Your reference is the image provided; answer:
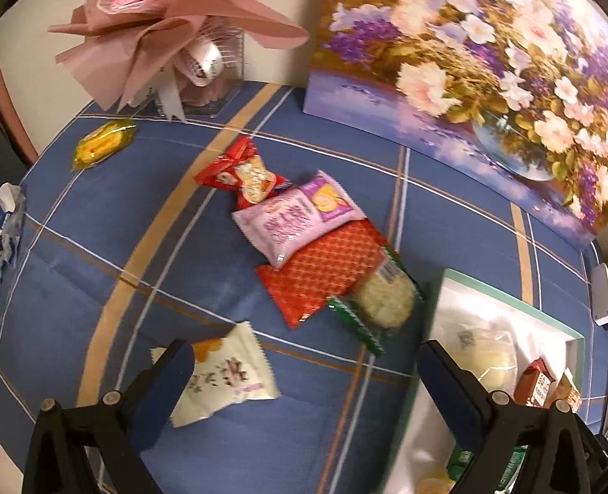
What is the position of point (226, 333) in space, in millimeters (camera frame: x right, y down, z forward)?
(-64, 70, 199)

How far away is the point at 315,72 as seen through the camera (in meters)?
0.30

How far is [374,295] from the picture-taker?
7.89 inches

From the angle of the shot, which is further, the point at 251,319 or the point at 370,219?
the point at 370,219

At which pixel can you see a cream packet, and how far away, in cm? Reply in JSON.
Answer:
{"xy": [224, 379], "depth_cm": 16.8}

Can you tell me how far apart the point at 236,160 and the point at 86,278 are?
199 millimetres

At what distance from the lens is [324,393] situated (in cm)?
18.4

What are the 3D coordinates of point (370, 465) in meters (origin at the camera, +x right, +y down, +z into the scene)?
(0.055, 0.176, 0.154)

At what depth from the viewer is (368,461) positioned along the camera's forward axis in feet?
0.51

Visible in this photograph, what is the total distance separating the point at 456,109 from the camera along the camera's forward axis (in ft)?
0.88

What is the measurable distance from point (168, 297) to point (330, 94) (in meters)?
0.32

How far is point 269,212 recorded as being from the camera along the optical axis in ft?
0.71

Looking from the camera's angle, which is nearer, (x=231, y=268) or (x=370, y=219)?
(x=231, y=268)

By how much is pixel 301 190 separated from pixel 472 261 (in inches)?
8.18

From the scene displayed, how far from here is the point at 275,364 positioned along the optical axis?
0.19m

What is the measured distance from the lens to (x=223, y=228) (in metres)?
0.25

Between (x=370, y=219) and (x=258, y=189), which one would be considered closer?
(x=258, y=189)

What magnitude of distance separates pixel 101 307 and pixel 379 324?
255 millimetres

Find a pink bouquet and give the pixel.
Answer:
(168, 37)

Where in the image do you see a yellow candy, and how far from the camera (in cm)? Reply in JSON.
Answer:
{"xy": [102, 144], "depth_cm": 25.8}

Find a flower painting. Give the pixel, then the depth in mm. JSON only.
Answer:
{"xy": [477, 79], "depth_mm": 226}
